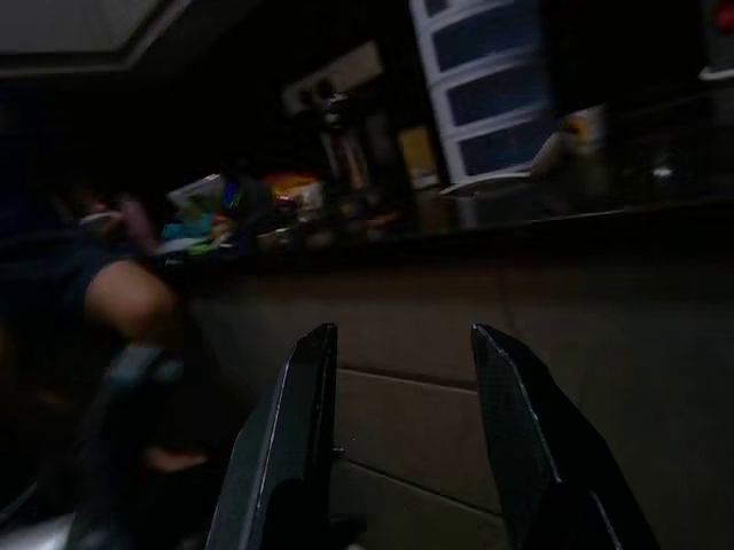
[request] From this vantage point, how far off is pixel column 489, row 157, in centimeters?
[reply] 86.5 cm.
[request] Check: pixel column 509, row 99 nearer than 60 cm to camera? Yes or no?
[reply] No.
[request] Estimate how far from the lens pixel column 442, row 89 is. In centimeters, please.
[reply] It's about 85.8 cm away.
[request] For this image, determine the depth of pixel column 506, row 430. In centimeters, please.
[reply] The camera is 8.4 cm from pixel column 506, row 430.
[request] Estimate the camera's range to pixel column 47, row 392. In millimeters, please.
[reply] That's 840 mm.
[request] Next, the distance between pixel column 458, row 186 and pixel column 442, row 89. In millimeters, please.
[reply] Roughly 179 mm in a straight line.
